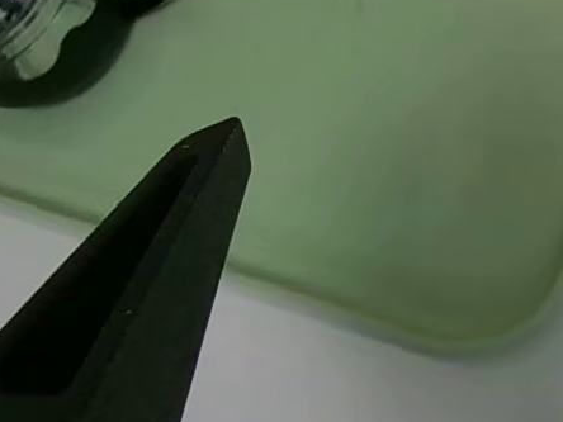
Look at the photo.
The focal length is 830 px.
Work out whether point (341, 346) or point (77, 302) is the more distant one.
point (341, 346)
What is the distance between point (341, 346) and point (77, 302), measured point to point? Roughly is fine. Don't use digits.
nineteen centimetres
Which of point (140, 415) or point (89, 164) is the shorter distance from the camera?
point (140, 415)
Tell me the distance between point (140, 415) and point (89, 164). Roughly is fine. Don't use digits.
twenty-five centimetres
